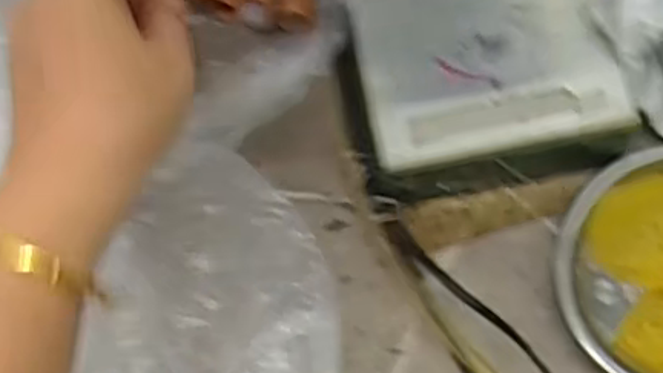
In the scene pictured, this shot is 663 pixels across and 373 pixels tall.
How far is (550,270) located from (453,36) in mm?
125

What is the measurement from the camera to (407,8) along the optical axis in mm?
446

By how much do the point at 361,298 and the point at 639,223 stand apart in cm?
14.7

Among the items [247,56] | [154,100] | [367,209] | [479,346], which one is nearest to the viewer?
[154,100]

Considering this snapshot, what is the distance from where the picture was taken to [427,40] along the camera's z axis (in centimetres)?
44.0

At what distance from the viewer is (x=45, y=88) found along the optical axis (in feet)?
1.109

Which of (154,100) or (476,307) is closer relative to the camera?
(154,100)

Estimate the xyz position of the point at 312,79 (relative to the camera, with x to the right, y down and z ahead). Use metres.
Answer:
(-0.009, -0.057, 0.489)

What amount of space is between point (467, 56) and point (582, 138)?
0.068 m

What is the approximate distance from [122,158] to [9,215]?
0.043 metres

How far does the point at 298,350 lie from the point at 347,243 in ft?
0.251

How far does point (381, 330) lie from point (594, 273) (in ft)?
0.362

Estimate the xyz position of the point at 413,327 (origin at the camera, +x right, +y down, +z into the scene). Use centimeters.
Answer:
(4.1, 7.0, 43.1)

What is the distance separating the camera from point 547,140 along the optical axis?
415 millimetres

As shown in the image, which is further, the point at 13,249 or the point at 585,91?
the point at 585,91

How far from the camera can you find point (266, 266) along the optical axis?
0.423m

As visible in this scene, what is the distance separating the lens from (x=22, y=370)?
29.2 cm

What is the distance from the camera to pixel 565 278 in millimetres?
416

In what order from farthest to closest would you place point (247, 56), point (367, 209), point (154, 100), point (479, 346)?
1. point (247, 56)
2. point (367, 209)
3. point (479, 346)
4. point (154, 100)

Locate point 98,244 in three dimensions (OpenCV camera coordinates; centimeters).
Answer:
(-8.1, 2.1, 32.3)

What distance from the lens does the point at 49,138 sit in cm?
32.2

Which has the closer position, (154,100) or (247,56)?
(154,100)

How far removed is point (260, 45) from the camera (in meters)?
0.502
